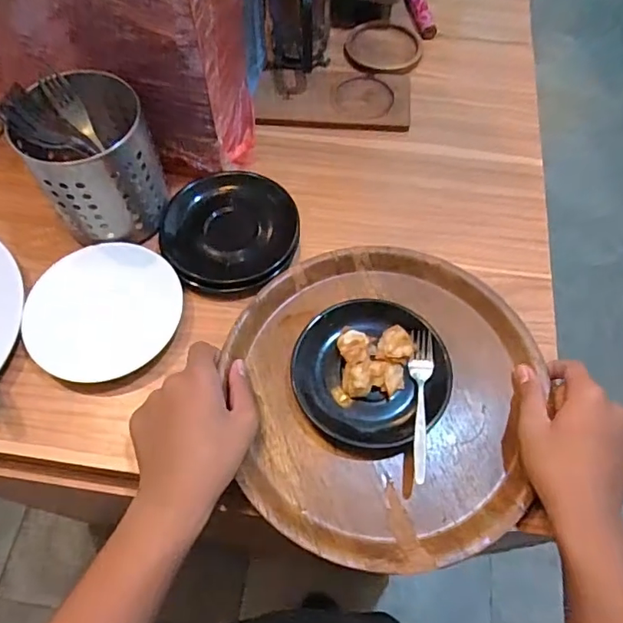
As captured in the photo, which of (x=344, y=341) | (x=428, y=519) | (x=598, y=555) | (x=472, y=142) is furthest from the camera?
(x=472, y=142)

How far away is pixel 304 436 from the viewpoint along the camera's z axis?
0.469 metres

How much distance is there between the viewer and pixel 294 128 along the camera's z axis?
0.636 meters

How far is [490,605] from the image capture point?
1250mm

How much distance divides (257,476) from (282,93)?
46.3 cm

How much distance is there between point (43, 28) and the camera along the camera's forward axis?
19.40 inches

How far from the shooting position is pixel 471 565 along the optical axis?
1.294 metres

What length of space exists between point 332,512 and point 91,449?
0.223 meters

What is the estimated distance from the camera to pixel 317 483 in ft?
1.474

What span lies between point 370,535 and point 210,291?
277 millimetres

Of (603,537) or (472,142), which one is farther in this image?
(472,142)

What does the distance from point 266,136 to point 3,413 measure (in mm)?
402

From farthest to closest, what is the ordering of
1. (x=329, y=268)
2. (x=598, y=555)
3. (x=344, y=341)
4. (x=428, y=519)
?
1. (x=329, y=268)
2. (x=344, y=341)
3. (x=428, y=519)
4. (x=598, y=555)

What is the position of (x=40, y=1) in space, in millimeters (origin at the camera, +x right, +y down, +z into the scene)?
(-243, -278, 474)

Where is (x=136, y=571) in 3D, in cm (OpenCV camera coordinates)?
(-12.0, 17.9, 36.5)

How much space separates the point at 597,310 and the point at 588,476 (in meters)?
1.607

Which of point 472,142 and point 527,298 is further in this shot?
point 472,142

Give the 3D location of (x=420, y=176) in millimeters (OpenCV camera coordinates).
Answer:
(131, -162, 637)

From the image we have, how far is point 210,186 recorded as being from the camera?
55.4 centimetres

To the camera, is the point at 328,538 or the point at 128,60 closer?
the point at 328,538

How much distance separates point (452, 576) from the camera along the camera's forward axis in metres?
1.288

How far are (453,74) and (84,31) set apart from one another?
43.2cm

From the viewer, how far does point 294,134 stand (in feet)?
2.079
